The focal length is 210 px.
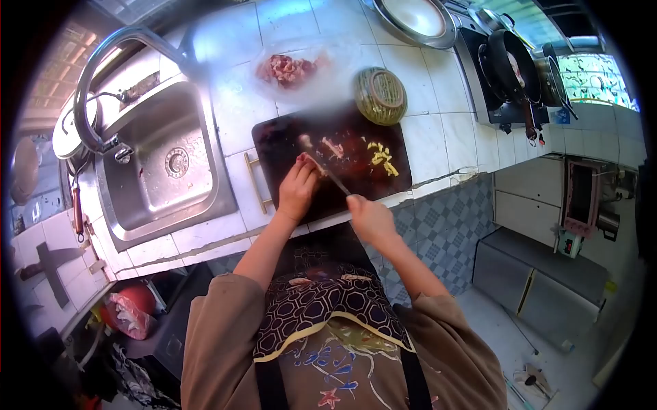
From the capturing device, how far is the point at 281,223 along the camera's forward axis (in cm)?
41.9

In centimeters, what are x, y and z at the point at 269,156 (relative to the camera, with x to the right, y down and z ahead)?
(-14.0, -12.2, 44.7)

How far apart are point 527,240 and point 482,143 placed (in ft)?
6.626

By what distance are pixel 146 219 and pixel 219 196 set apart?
0.344m

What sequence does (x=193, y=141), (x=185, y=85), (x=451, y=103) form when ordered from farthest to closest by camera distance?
(x=193, y=141), (x=451, y=103), (x=185, y=85)

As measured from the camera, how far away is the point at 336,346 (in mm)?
222

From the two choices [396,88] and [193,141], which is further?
[193,141]

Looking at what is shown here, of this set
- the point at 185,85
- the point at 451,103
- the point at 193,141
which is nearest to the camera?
the point at 185,85

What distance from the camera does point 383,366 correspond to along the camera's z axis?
19.9 cm

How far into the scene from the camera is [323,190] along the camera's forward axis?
1.843 ft

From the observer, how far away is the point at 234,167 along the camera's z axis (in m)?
0.453

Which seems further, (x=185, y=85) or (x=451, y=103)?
(x=451, y=103)

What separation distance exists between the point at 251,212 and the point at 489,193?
2.011 meters

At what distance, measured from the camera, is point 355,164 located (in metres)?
0.489

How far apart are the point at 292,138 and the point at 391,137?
0.781ft

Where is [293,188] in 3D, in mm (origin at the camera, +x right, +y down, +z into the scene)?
(-79, -46, 423)

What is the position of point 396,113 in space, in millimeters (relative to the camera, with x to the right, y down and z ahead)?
(153, -232, 446)

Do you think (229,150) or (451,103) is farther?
(451,103)

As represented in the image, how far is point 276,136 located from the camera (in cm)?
43.8

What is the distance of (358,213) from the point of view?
1.339 ft

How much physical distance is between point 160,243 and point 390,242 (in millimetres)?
605

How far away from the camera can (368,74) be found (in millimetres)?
416

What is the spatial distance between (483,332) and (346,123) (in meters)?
1.904
